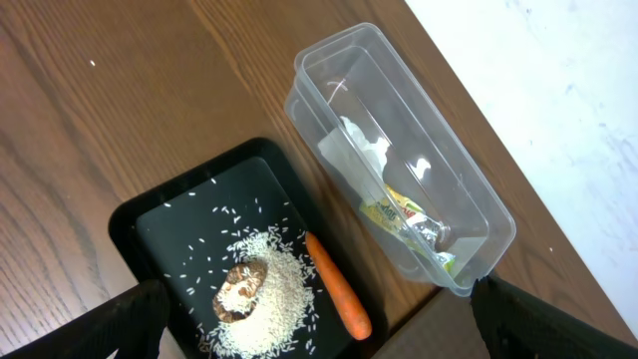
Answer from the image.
Question: What's the distance to point (365, 55) from the camera position?
Answer: approximately 42.0 cm

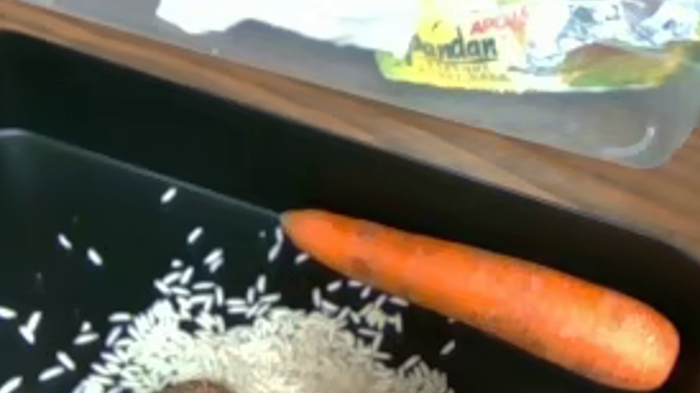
Question: What's the distance to point (57, 70) from the camera position?
Answer: approximately 29.0 cm

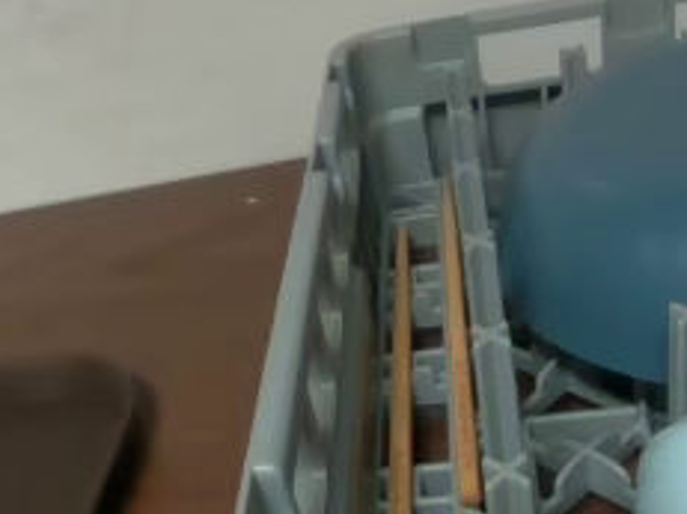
Question: What's the distance to point (471, 123) from the camera position?
Answer: approximately 46.1 cm

